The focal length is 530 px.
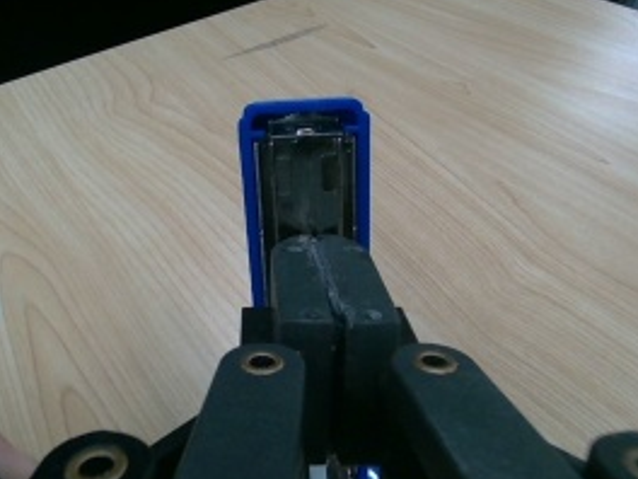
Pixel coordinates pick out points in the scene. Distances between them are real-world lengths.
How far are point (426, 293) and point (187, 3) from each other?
51.1 centimetres

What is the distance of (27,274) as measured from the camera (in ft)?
0.76

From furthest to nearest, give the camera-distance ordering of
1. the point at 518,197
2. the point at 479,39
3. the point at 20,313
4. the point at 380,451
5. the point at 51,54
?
the point at 51,54, the point at 479,39, the point at 518,197, the point at 20,313, the point at 380,451

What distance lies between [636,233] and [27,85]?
37.7cm

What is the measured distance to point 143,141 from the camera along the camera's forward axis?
0.30 metres

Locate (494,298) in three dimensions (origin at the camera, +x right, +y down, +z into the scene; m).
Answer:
(0.073, 0.025, 0.227)

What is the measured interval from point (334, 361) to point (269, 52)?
1.119 feet

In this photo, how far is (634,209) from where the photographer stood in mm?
267

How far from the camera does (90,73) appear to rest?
36.1cm

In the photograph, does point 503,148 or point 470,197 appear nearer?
point 470,197

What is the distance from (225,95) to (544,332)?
9.25 inches

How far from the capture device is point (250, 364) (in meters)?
0.07

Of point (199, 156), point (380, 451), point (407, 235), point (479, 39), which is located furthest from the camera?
point (479, 39)

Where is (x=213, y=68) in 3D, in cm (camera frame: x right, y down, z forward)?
(-7.4, -11.9, 36.6)

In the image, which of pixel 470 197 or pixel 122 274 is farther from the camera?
pixel 470 197

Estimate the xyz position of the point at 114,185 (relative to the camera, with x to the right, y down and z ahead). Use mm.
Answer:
(-111, -30, 277)

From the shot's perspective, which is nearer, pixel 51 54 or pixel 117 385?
pixel 117 385

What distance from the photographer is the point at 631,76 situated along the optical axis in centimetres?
35.7

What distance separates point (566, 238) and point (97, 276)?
21.6 cm

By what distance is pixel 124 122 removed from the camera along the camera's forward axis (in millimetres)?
319

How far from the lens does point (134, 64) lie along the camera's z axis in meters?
0.37

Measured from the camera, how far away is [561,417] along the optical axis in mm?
190

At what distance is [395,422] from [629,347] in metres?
0.18
